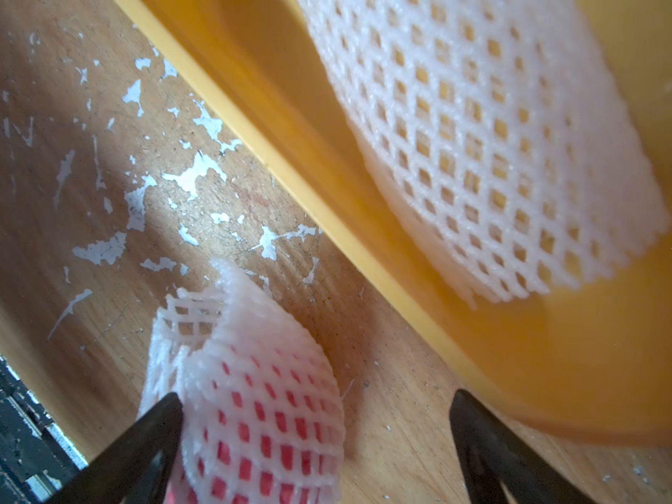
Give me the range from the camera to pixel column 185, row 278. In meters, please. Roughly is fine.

0.16 meters from the camera.

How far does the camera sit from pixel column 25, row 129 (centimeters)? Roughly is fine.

It's roughly 15 centimeters from the lens.

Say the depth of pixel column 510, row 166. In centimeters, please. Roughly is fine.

I'd say 9 centimeters.

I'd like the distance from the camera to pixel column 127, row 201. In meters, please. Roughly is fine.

Estimated at 0.15 meters.

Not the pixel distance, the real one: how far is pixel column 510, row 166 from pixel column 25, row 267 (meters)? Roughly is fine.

Looks like 0.26 meters.

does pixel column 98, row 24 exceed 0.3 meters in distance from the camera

no

